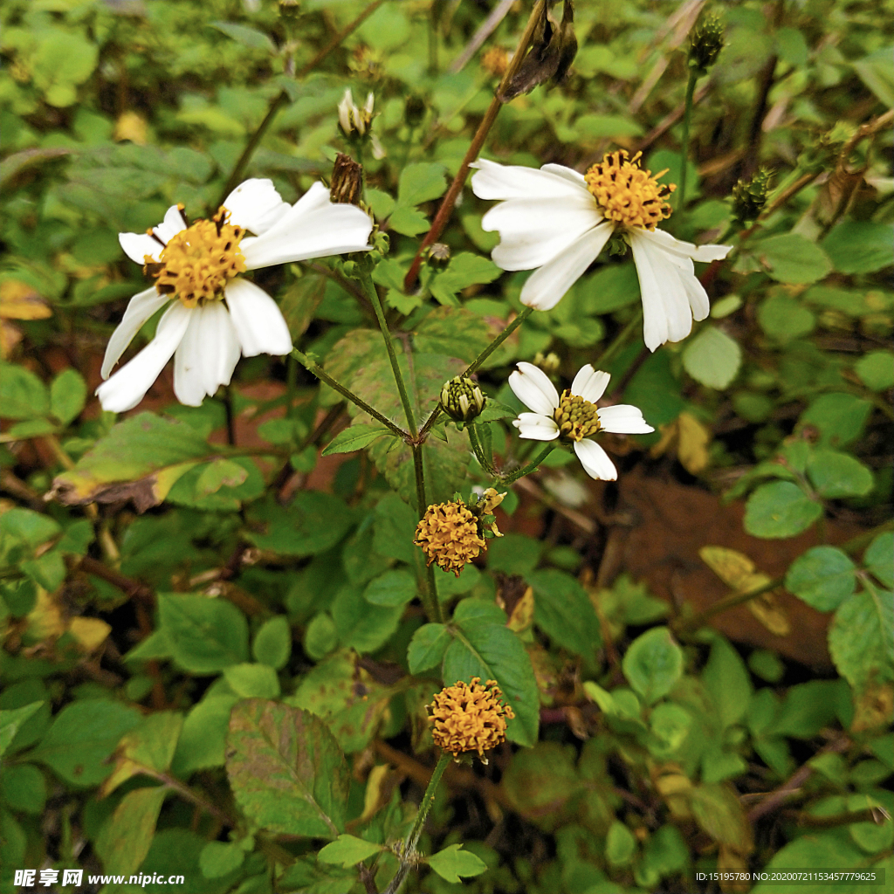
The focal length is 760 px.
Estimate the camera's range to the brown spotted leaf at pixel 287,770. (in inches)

3.9 inches

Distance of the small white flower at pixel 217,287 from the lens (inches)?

3.3 inches

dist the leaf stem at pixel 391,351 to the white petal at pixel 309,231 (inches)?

0.6 inches

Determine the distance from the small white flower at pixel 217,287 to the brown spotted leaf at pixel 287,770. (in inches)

2.4 inches

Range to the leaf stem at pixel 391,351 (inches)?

3.2 inches

